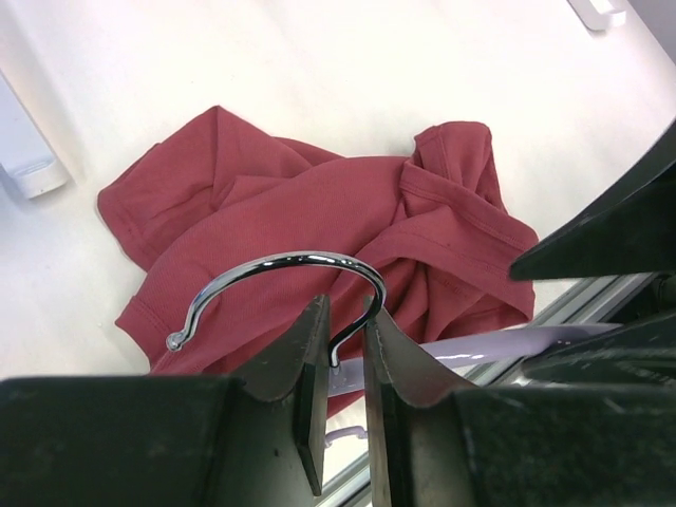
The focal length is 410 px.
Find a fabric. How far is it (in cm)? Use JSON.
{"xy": [222, 195], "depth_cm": 28.8}
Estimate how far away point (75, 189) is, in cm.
28.4
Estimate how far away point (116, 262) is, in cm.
27.9
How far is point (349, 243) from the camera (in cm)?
30.0
